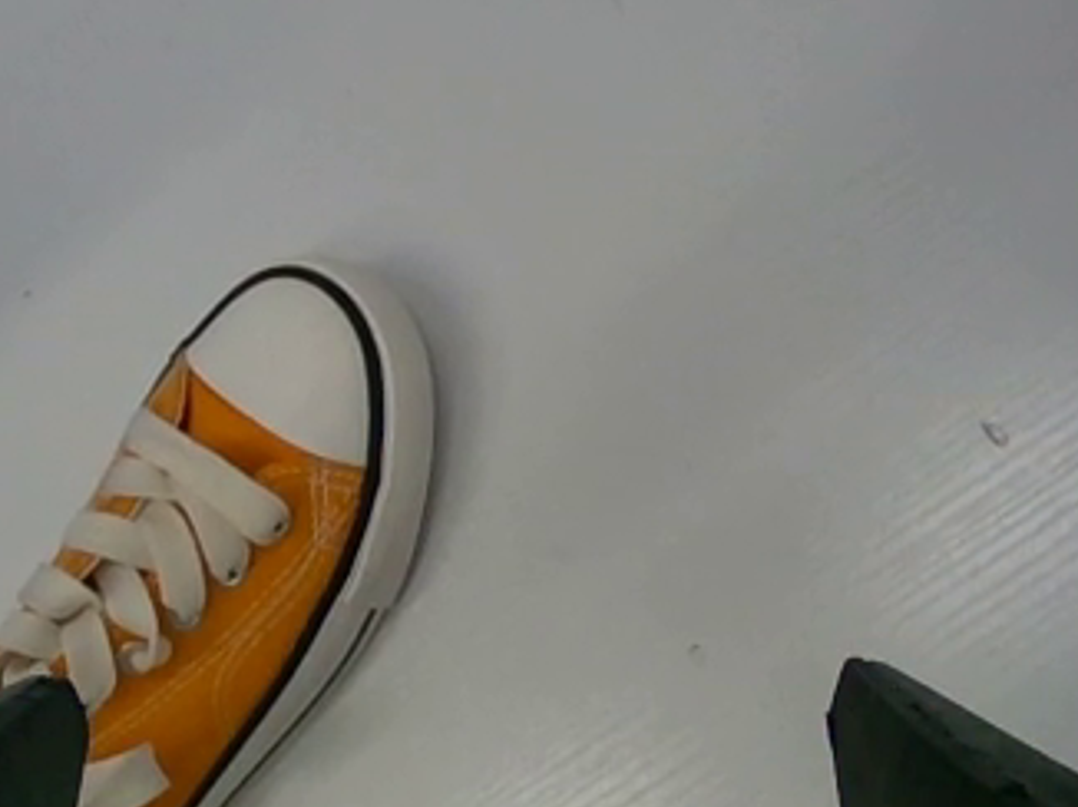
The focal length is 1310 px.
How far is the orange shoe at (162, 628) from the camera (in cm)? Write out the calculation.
Physical span ≈ 7.7 cm
Opposite edges: (61, 554), (296, 726)
Span in the image = √((296 - 61)² + (726 - 554)²) = 291 px
Depth = focal length · physical span / span in the image = 1310 · 7.7 / 291 = 34.7 cm
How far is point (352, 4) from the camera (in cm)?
40.1
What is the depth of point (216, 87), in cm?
41.4
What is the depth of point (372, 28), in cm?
39.7
